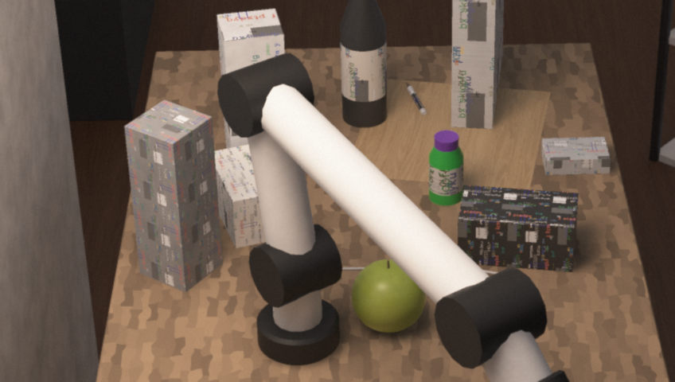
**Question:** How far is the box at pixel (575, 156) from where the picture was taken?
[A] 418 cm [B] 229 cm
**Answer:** B

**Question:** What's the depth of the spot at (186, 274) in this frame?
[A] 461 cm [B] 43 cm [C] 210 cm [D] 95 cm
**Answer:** C

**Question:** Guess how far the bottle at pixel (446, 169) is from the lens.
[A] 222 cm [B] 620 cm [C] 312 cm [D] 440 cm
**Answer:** A

